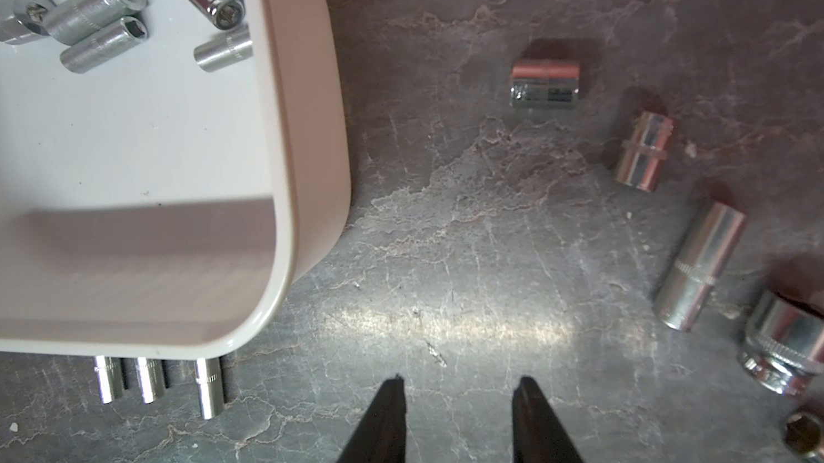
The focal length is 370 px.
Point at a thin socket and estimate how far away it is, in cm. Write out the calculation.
Location: (713, 236)
Opposite edges: (666, 325), (729, 206)
Size in pixels = √((729 - 666)² + (325 - 206)²) = 135 px
Actual size ≈ 4.7 cm
Distance = focal length × actual size / size in pixels = 370 × 4.7 / 135 = 12.9 cm
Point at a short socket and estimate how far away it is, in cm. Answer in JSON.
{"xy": [217, 5], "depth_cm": 16.5}
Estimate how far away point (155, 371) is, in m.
0.217
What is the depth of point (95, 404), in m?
0.243
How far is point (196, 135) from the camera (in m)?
0.191
